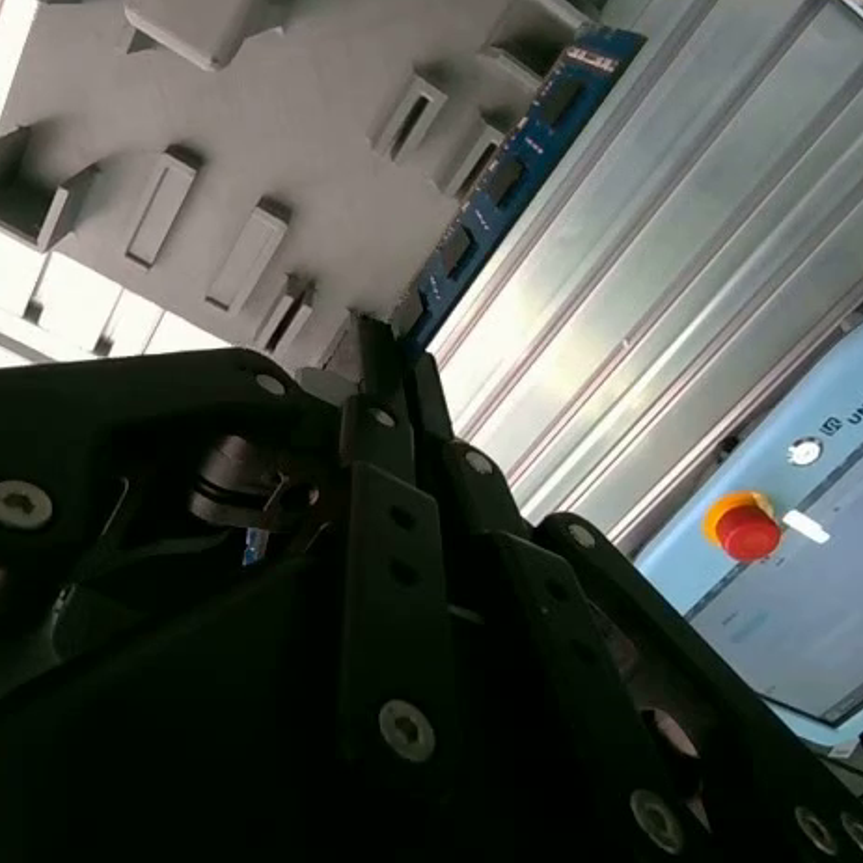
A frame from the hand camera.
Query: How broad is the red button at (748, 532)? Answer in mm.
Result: 29 millimeters
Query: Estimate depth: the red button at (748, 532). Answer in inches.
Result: 15.0 inches
